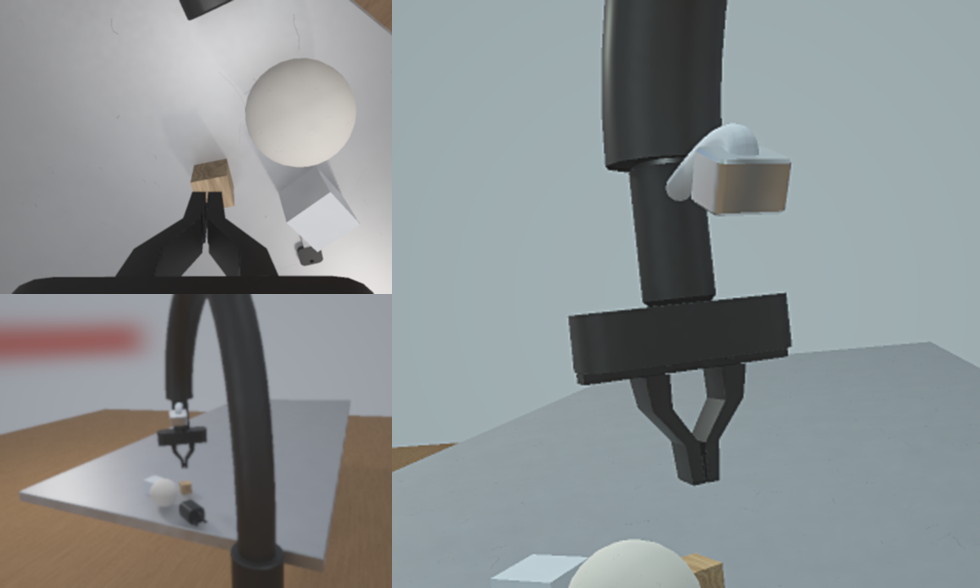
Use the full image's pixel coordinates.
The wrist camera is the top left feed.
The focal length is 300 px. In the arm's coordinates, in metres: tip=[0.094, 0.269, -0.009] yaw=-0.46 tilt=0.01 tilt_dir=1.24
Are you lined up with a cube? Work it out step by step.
Cube: at (214, 180)
Going straight down, the gripper lands at: (213, 146)
Offset right in the picture ~ 0.002 m
Offset up in the picture ~ -0.015 m
Picture right, in the arm's axes = (cos(yaw), sin(yaw)) = (cos(-0.46), sin(-0.46)) = (0.896, -0.444)
Picture up, in the arm's axes = (-sin(yaw), cos(yaw)) = (0.444, 0.896)
Move = offset right * picture right + offset up * picture up = 0.002 * (0.896, -0.444) + (-0.015) * (0.444, 0.896) = (-0.005, -0.014) m
Target = tip + move = (0.094, 0.269) + (-0.005, -0.014) = (0.089, 0.255) m
Length of the move = sqrt((-0.005)**2 + (-0.014)**2) = 0.015 m
Lined up (within 0.02 m)? 0.015 < 0.02, so yes
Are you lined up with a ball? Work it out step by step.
Ball: at (300, 112)
Going straight down, the gripper lands at: (213, 146)
Offset right in the picture ~ 0.048 m
Offset up in the picture ~ 0.049 m
Picture right, in the arm's axes = (cos(yaw), sin(yaw)) = (cos(-0.46), sin(-0.46)) = (0.896, -0.444)
Picture up, in the arm's axes = (-sin(yaw), cos(yaw)) = (0.444, 0.896)
Move = offset right * picture right + offset up * picture up = 0.048 * (0.896, -0.444) + 0.049 * (0.444, 0.896) = (0.065, 0.023) m
Target = tip + move = (0.094, 0.269) + (0.065, 0.023) = (0.159, 0.292) m
Length of the move = sqrt(0.065**2 + 0.023**2) = 0.069 m
Lined up (within 0.02 m)? 0.069 >= 0.02, so no
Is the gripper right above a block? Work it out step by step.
Block: at (317, 210)
Going straight down, the gripper lands at: (213, 146)
Offset right in the picture ~ 0.075 m
Offset up in the picture ~ -0.032 m
Picture right, in the arm's axes = (cos(yaw), sin(yaw)) = (cos(-0.46), sin(-0.46)) = (0.896, -0.444)
Picture up, in the arm's axes = (-sin(yaw), cos(yaw)) = (0.444, 0.896)
Move = offset right * picture right + offset up * picture up = 0.075 * (0.896, -0.444) + (-0.032) * (0.444, 0.896) = (0.053, -0.062) m
Target = tip + move = (0.094, 0.269) + (0.053, -0.062) = (0.147, 0.207) m
Length of the move = sqrt(0.053**2 + (-0.062)**2) = 0.082 m
Lined up (within 0.02 m)? 0.082 >= 0.02, so no
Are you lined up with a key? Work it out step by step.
Key: at (309, 254)
Going straight down, the gripper lands at: (213, 146)
Offset right in the picture ~ 0.087 m
Offset up in the picture ~ -0.108 m
Picture right, in the arm's axes = (cos(yaw), sin(yaw)) = (cos(-0.46), sin(-0.46)) = (0.896, -0.444)
Picture up, in the arm's axes = (-sin(yaw), cos(yaw)) = (0.444, 0.896)
Move = offset right * picture right + offset up * picture up = 0.087 * (0.896, -0.444) + (-0.108) * (0.444, 0.896) = (0.030, -0.135) m
Target = tip + move = (0.094, 0.269) + (0.030, -0.135) = (0.124, 0.134) m
Length of the move = sqrt(0.030**2 + (-0.135)**2) = 0.138 m
Lined up (within 0.02 m)? 0.138 >= 0.02, so no
